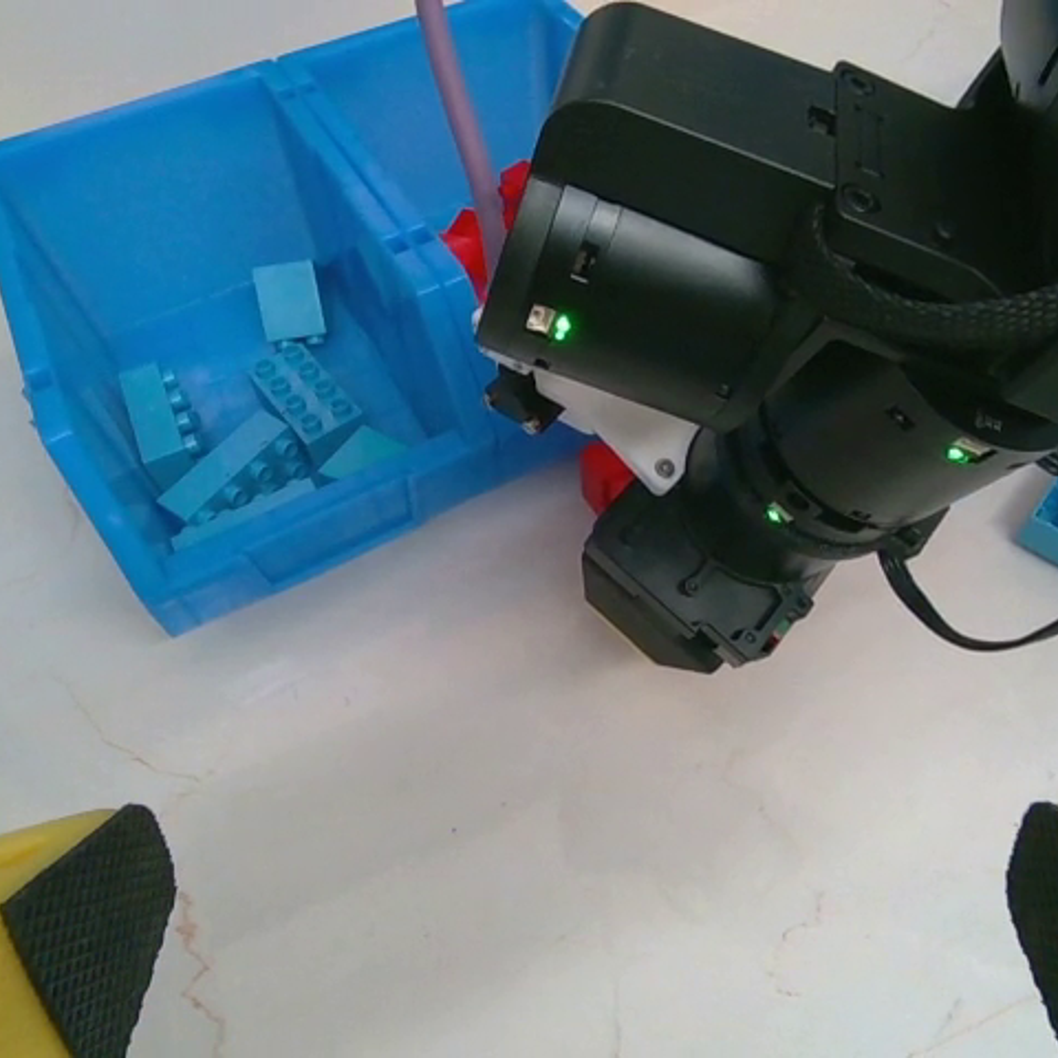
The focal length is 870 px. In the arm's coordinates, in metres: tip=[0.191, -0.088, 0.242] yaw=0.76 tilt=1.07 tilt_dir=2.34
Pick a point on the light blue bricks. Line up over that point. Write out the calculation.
Light blue bricks: pixel (239, 441)
Where the gripper would land: (602, 1044)
Gap right in the picture ≈ -0.159 m
Gap up in the picture ≈ 0.232 m
Picture right, in the arm's axes = (cos(yaw), sin(yaw)) = (cos(0.76), sin(0.76)) = (0.725, 0.689)
Picture up, in the arm's axes = (-sin(yaw), cos(yaw)) = (-0.689, 0.725)
Move = gap right × picture right + gap up × picture up = -0.159 × (0.725, 0.689) + 0.232 × (-0.689, 0.725) = (-0.275, 0.059) m
Goal = tip + move = (0.191, -0.088) + (-0.275, 0.059) = (-0.084, -0.029) m
Distance to move = √((-0.275)² + 0.059²) = 0.281 m
Lined up to begin with (within 0.02 m)? 0.281 ≥ 0.02, so no
